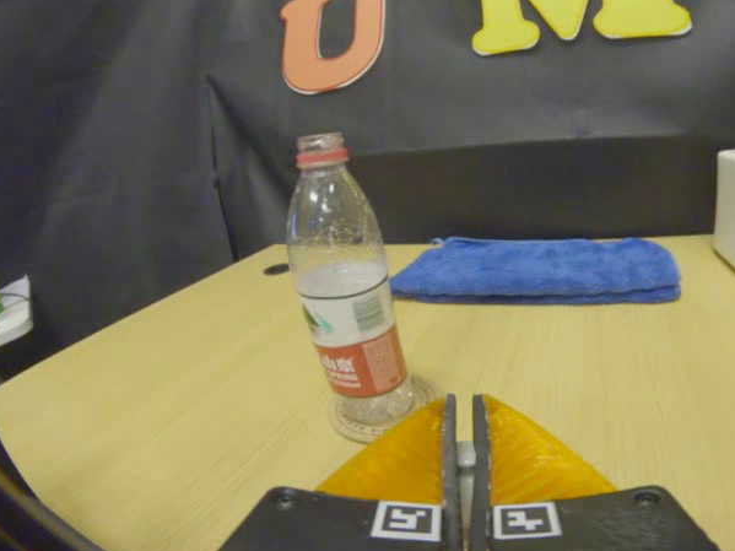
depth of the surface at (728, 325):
10.0 inches.
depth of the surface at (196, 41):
33.1 inches.
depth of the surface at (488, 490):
3.4 inches.
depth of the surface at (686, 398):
8.0 inches.
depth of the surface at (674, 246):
17.9 inches.
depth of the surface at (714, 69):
12.2 inches.
